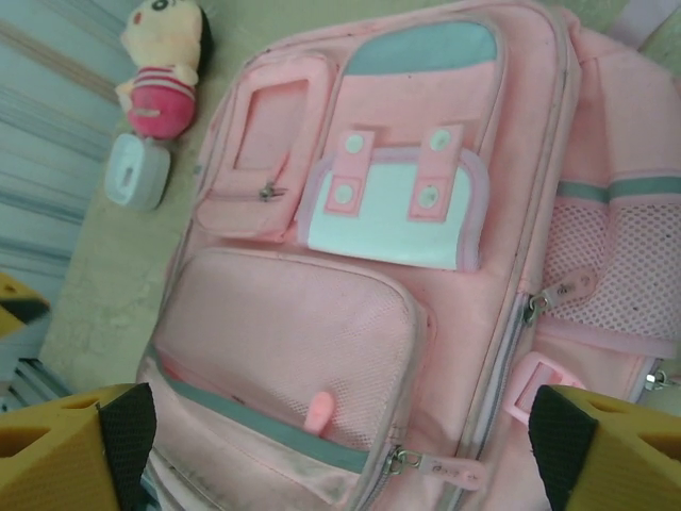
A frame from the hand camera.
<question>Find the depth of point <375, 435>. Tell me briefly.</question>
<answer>0.197 metres from the camera.</answer>
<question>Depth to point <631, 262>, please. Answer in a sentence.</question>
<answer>I'd say 0.204 metres.</answer>
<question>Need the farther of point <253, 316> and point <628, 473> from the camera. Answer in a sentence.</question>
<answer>That's point <253, 316>.</answer>
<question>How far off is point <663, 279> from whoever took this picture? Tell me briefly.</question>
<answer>Close to 0.198 metres.</answer>
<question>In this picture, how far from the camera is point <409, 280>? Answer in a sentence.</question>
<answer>It's about 0.230 metres away.</answer>
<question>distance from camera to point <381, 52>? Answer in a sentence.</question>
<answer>It's about 0.287 metres away.</answer>
